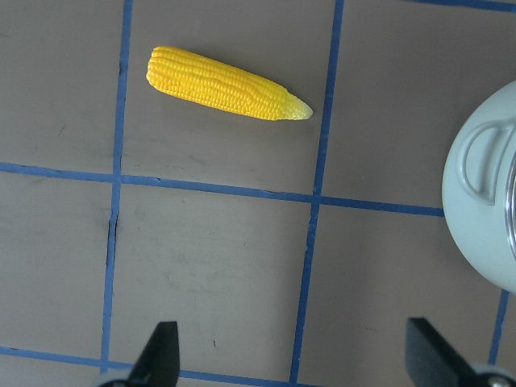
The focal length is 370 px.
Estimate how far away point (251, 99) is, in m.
0.390
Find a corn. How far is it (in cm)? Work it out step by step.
Location: (183, 74)
Opposite edges: (148, 62), (309, 116)
Size in pixels = sqrt((309 - 148)^2 + (116 - 62)^2) = 170 px
True size: about 17.9 cm
Depth = focal length * true size / size in pixels = 370 * 17.9 / 170 = 39.0 cm
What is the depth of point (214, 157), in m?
0.440
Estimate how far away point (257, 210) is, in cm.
44.4
